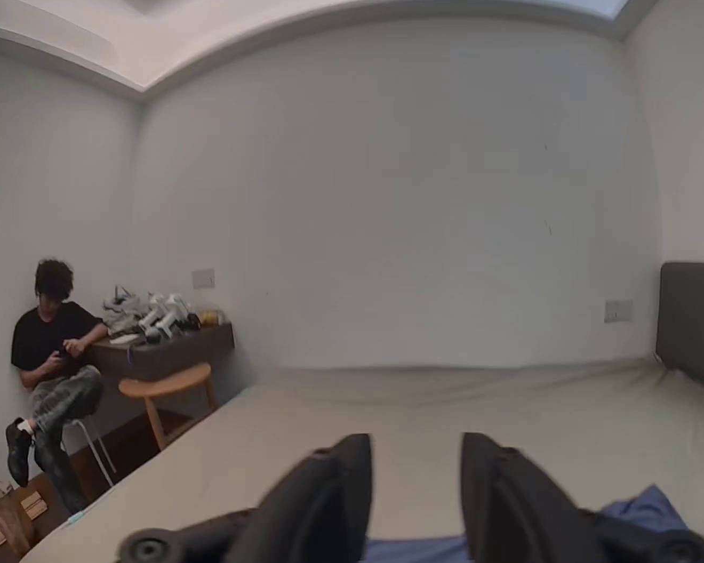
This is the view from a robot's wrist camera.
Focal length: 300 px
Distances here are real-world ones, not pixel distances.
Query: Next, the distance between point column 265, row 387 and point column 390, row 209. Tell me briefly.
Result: Roughly 0.98 meters in a straight line.
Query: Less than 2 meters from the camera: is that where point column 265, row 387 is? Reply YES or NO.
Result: YES
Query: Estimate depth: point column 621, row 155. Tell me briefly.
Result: Its depth is about 1.00 meters.
